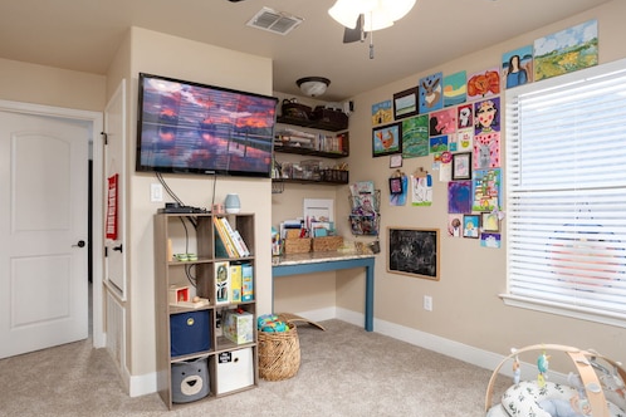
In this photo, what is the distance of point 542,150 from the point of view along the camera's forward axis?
265 centimetres

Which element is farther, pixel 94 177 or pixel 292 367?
pixel 94 177

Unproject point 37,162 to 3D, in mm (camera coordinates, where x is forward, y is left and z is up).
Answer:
(3186, 2245, 370)

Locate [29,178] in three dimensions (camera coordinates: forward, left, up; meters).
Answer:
(3.15, 2.28, 0.24)

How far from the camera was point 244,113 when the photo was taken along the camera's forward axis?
9.14 feet

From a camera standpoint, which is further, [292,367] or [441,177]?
[441,177]

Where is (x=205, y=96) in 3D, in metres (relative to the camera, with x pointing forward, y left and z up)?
(2.60, 0.70, 0.73)

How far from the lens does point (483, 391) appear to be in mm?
2499

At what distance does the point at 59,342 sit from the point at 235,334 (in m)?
1.83

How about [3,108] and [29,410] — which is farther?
[3,108]

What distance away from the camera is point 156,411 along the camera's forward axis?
7.27 feet

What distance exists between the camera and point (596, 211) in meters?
2.39

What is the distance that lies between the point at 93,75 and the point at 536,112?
340cm

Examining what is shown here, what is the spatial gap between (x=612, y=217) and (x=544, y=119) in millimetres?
730

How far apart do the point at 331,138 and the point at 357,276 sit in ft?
4.63

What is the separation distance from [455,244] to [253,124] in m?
1.78

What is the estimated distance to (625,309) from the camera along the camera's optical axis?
2267 millimetres

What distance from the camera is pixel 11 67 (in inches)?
118

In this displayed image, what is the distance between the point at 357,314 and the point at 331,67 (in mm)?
2327

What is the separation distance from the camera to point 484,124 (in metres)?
2.91

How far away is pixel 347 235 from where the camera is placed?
4116mm
